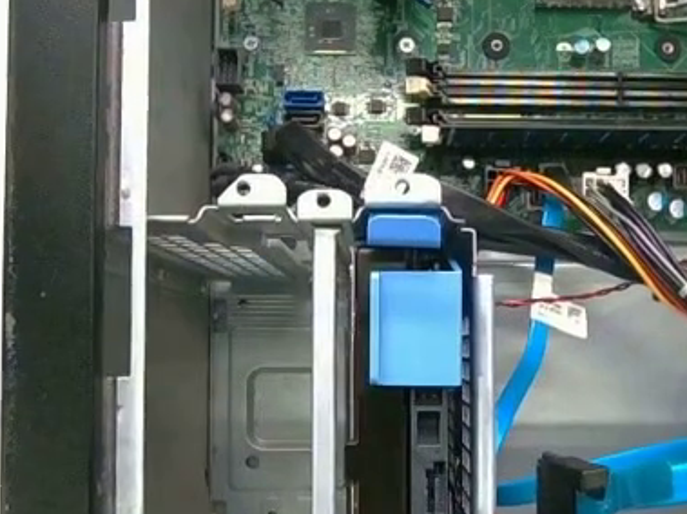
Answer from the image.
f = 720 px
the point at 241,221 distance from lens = 18 cm
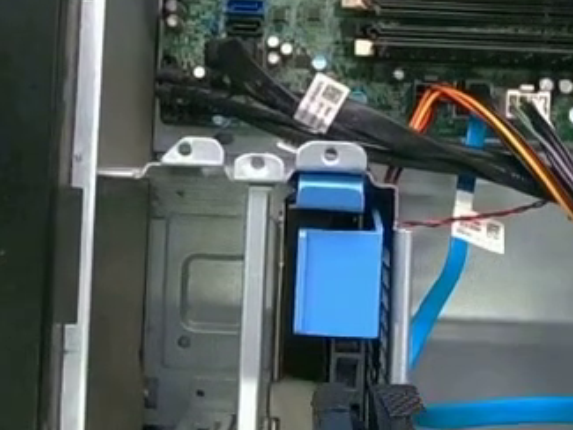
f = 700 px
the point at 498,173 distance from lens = 26 cm
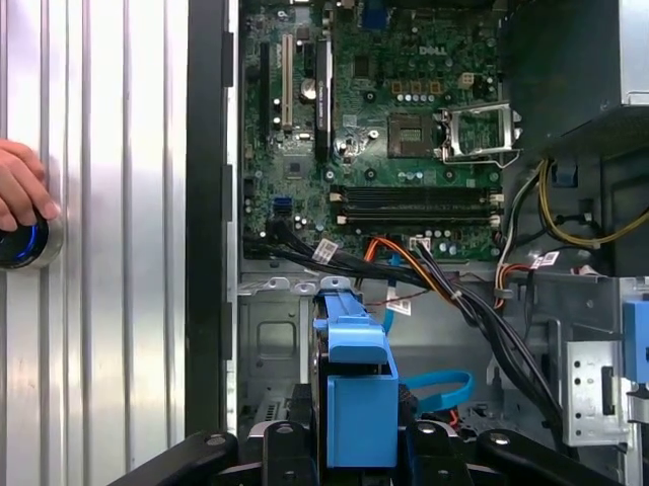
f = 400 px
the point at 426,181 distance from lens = 38 cm
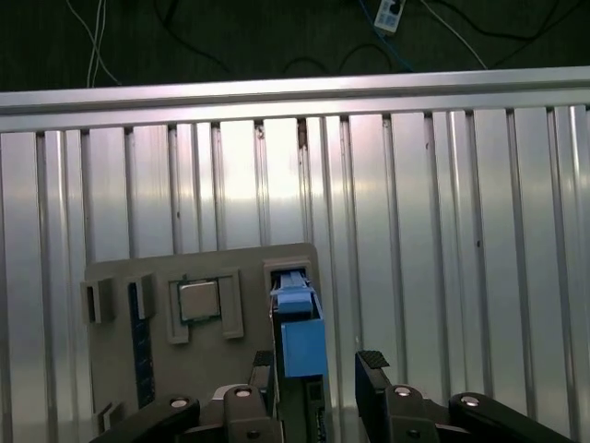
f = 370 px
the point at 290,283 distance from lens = 23 cm
